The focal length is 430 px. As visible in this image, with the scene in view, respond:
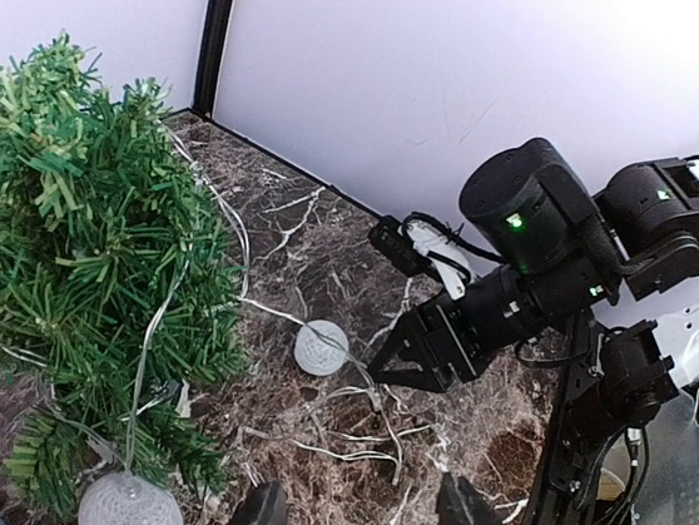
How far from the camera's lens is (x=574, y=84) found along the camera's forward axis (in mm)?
450

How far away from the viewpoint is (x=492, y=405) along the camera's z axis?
42.7 centimetres

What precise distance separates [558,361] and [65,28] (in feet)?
2.516

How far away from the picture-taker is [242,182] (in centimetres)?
57.7

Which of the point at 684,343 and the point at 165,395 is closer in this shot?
the point at 165,395

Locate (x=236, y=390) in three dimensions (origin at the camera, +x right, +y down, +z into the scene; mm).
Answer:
(-101, 113, 361)

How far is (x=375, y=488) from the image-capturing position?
330 mm

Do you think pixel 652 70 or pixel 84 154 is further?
pixel 652 70

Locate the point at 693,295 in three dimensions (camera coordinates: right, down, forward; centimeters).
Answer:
(50.6, 4.5, 49.1)

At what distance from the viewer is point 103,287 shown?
0.410 ft

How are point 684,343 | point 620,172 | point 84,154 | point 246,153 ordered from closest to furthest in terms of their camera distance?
1. point 84,154
2. point 620,172
3. point 684,343
4. point 246,153

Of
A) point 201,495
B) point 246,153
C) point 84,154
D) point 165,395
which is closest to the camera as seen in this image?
point 84,154

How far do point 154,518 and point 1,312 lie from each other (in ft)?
0.340

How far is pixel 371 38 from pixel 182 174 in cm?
49.9

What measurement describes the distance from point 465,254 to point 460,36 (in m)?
0.322

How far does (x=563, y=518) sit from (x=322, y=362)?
0.293 meters

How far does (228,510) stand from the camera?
28.2 cm

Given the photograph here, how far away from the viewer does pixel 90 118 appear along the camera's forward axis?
0.116m

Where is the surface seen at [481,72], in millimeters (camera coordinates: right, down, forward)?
(171, -247, 504)

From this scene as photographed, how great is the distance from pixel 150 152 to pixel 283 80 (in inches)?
22.80

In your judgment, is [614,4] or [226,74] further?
[226,74]

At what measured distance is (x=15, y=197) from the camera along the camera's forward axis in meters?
0.109

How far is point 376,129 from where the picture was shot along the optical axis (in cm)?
62.4
